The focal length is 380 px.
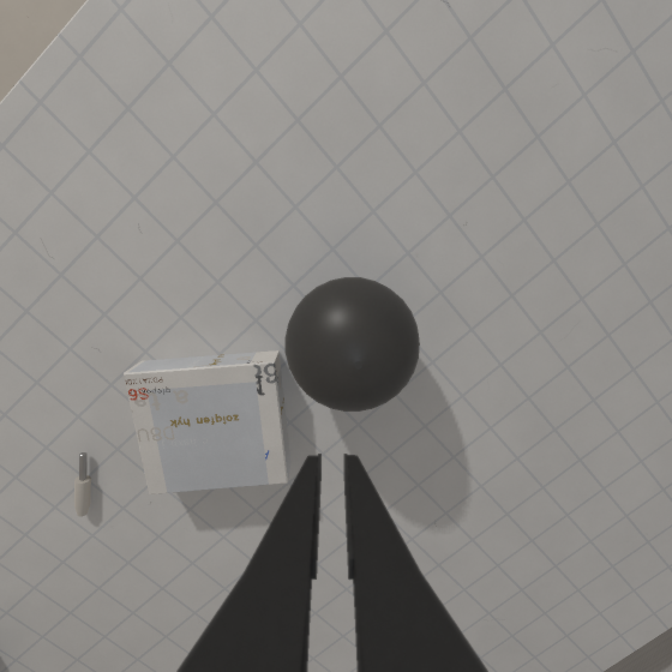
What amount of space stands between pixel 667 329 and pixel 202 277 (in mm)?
280

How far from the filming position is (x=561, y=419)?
0.243m

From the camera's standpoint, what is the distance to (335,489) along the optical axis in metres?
0.248

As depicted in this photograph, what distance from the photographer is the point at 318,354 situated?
0.161 metres

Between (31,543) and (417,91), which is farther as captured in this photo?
(31,543)

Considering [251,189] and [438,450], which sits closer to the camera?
[251,189]

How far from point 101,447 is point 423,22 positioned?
0.971ft

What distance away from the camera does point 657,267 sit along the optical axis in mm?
221

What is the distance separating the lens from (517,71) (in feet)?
0.636

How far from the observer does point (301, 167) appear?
0.200 meters

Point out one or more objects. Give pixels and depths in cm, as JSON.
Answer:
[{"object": "ball", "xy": [352, 345], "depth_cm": 15.7}, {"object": "plug", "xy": [82, 487], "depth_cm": 23.1}]

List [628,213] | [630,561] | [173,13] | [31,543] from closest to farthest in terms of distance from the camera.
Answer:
[173,13] → [628,213] → [31,543] → [630,561]

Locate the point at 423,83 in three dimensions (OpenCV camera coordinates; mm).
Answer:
(44, -129, 193)

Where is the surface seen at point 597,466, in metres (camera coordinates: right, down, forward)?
(0.174, 0.087, 0.252)

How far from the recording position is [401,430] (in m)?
0.240

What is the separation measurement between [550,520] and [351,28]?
1.052 feet

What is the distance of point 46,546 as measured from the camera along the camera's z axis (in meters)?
0.249

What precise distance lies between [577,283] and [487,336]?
6.0cm
